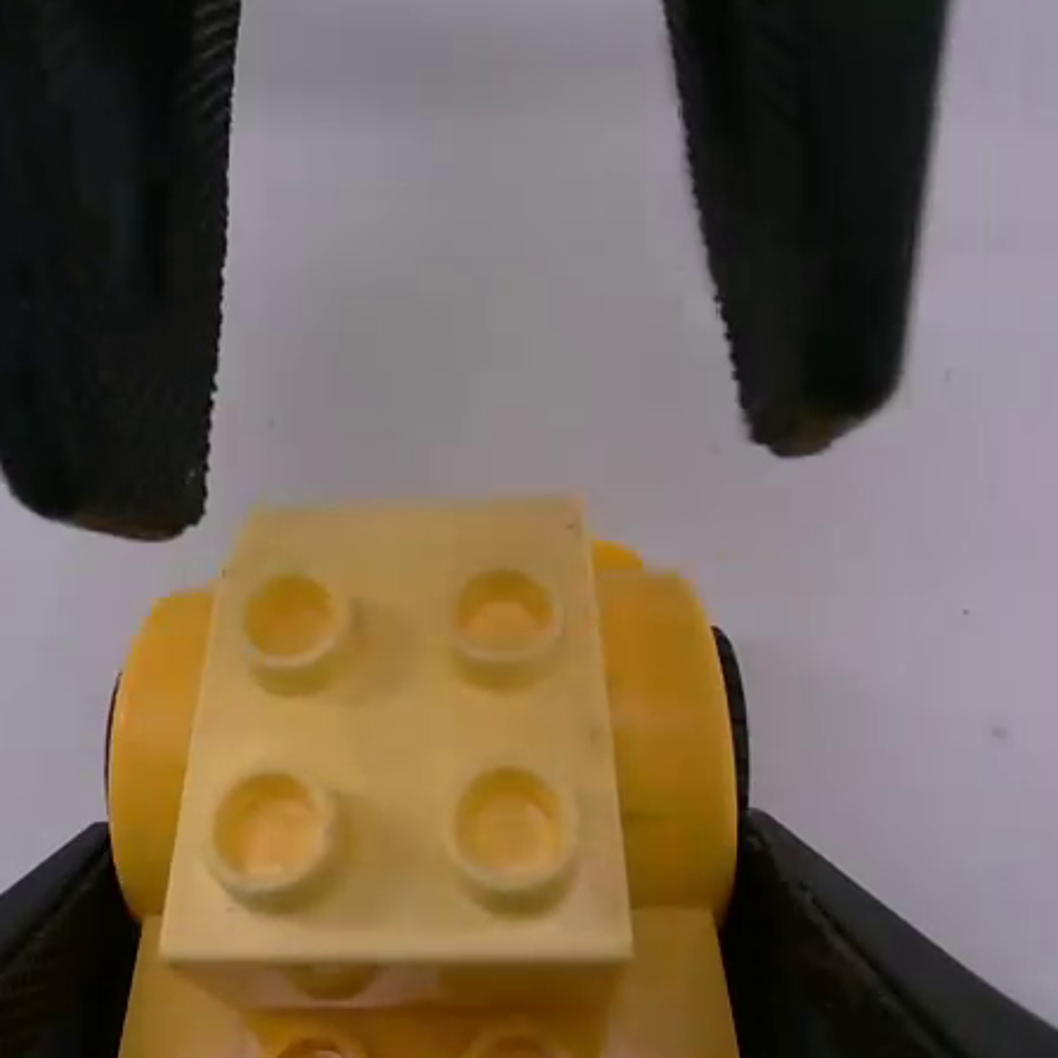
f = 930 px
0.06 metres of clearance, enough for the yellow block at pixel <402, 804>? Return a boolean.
True
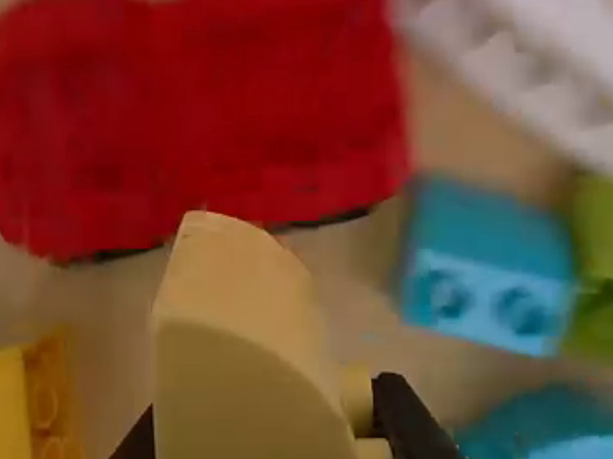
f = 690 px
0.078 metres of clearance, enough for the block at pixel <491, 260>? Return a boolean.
True
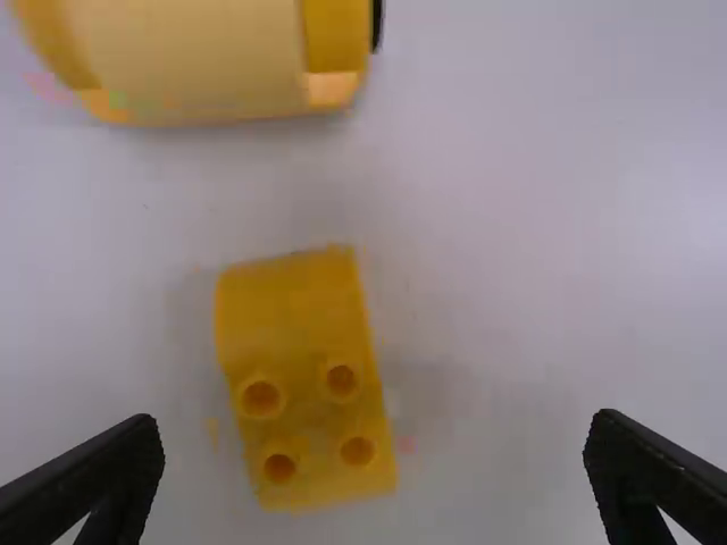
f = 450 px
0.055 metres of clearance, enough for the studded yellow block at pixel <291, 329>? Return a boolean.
True
